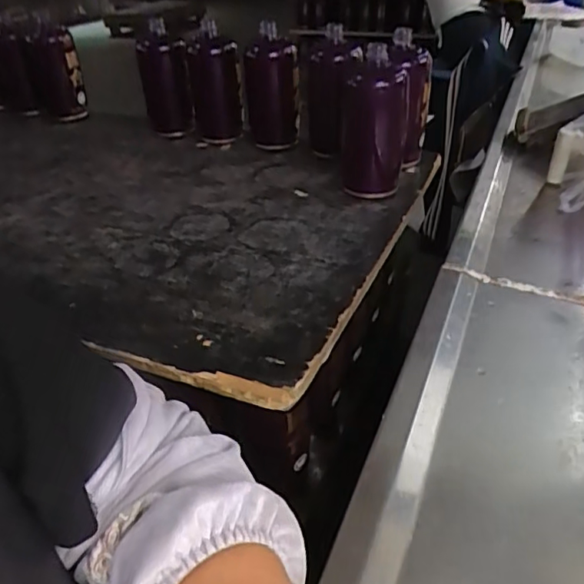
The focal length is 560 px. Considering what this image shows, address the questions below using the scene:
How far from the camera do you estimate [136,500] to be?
279 mm

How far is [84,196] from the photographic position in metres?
0.788

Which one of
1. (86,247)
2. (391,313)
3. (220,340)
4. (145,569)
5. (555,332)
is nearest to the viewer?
(145,569)

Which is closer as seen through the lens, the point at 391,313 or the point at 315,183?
the point at 315,183

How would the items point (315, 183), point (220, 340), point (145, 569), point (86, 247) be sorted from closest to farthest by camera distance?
point (145, 569), point (220, 340), point (86, 247), point (315, 183)

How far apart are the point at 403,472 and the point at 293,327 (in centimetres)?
17.4

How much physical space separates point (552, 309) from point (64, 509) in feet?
1.709

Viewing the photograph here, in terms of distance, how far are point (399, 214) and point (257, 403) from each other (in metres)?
0.353

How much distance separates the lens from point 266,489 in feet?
0.928

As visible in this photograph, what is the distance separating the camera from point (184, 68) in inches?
37.32

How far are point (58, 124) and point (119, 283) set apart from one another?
2.109 feet

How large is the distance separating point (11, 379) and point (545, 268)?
26.56 inches

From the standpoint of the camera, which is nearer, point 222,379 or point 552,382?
point 222,379

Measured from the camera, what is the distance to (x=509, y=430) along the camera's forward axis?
1.744 feet

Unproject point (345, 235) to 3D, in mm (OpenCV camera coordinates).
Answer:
(64, -67, 663)

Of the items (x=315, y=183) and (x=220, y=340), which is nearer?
(x=220, y=340)

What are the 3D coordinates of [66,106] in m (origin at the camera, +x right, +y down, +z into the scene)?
(-0.444, -0.365, 1.095)

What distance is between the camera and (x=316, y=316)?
53.4 cm

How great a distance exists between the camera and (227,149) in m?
0.943

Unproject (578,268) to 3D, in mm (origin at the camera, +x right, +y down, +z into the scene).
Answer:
(385, -32, 748)

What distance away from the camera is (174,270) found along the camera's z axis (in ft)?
1.993

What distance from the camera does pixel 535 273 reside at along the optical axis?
72.6cm

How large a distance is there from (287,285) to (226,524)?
34.3 centimetres
